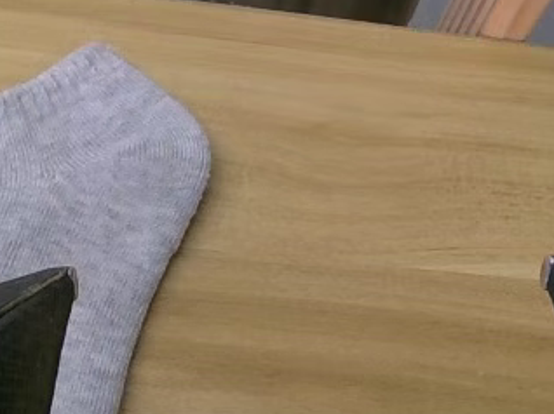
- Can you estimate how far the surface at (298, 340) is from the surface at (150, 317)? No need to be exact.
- 4 cm.
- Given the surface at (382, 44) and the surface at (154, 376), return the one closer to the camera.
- The surface at (154, 376).
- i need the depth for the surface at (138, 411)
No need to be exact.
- 16 cm.
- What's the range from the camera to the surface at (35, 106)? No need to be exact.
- 20 cm.
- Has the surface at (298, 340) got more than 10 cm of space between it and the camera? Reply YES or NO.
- YES.
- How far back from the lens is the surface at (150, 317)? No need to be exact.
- 17 cm.
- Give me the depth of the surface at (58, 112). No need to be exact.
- 20 cm.
